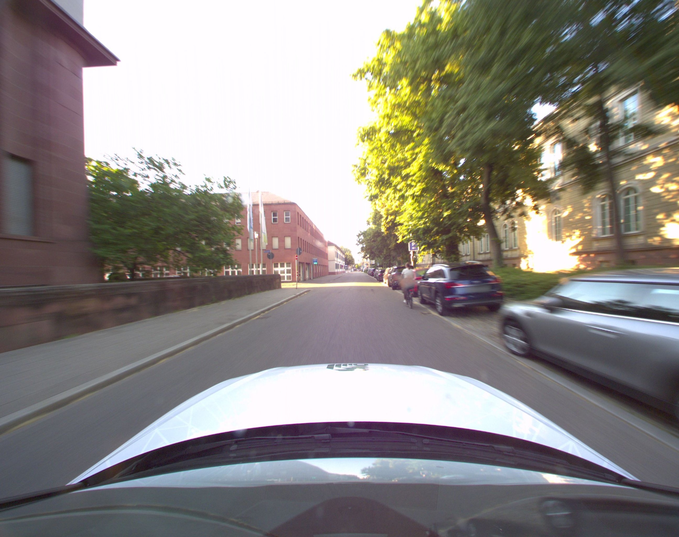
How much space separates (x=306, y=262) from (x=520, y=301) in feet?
105

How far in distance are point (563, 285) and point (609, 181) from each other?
23.8ft

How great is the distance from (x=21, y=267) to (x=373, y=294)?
45.2ft

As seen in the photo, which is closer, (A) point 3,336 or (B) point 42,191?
(A) point 3,336

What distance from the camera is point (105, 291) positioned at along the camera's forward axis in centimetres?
651

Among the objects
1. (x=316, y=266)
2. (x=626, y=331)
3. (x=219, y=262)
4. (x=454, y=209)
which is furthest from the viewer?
(x=316, y=266)

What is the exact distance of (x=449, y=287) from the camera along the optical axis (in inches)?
304

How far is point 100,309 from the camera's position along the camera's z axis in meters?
6.35

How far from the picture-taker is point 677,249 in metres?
15.0

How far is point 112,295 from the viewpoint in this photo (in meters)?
6.66

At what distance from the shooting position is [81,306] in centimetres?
592

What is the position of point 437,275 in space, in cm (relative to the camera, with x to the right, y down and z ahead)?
(375, 34, 1022)

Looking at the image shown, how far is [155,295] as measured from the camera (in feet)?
26.5

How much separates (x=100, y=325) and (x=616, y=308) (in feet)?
32.0

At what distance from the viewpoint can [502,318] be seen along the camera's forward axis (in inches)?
182

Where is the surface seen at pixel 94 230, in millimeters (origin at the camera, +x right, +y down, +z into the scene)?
(-8710, -1247, 8855)

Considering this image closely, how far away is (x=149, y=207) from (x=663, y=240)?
28252mm

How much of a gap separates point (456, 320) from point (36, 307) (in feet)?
31.9

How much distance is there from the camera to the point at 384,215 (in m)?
28.9

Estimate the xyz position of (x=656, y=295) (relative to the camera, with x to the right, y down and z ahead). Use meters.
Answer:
(3.21, 0.29, 2.61)

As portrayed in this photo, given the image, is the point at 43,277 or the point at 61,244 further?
the point at 61,244

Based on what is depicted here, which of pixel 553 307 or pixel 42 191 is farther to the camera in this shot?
pixel 42 191

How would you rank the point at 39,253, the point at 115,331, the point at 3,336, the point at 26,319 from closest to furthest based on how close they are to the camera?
the point at 3,336
the point at 26,319
the point at 115,331
the point at 39,253
